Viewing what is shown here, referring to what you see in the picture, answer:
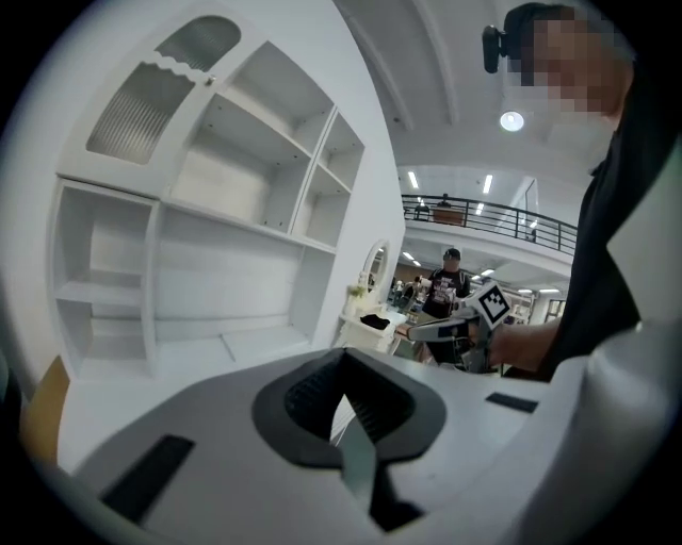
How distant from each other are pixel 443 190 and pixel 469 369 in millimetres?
5783

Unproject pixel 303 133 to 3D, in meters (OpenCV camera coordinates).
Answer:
(-0.172, -0.625, 0.585)

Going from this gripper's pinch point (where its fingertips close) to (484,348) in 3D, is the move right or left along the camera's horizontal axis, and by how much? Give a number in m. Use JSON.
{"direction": "right", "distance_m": 0.233}

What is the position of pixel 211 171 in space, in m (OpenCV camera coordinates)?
(-0.484, -0.373, 0.446)

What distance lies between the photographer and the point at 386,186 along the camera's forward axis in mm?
1569

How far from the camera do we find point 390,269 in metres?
2.204

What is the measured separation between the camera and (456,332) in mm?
231

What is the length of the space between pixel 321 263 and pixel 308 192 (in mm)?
403

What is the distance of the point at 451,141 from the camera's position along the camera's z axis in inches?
128.39

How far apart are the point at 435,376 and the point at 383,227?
179.3 centimetres

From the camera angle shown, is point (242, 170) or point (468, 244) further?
point (468, 244)

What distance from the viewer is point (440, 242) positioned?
369.0 centimetres

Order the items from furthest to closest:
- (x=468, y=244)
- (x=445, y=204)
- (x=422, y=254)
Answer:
1. (x=422, y=254)
2. (x=445, y=204)
3. (x=468, y=244)

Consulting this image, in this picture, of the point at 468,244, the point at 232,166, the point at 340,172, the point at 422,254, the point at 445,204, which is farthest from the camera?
the point at 422,254

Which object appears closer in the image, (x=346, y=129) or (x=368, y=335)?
(x=346, y=129)

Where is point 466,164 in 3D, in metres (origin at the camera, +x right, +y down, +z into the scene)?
(3.501, -3.010, 3.332)

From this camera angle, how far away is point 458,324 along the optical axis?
0.760 ft

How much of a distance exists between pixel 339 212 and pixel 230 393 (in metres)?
0.811

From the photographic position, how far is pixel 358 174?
0.757 meters

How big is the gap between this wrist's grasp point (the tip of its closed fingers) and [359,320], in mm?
1331

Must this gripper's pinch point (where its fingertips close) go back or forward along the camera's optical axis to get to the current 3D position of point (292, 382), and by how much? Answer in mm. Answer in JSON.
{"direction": "back", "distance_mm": 43}

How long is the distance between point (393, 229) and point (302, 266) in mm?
1531

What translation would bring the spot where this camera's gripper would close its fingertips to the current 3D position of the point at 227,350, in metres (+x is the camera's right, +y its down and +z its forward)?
(-0.470, 0.270, 0.425)

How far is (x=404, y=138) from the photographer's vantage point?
3.830 m

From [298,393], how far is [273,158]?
2.517ft

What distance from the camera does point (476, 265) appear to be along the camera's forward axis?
14.861 ft
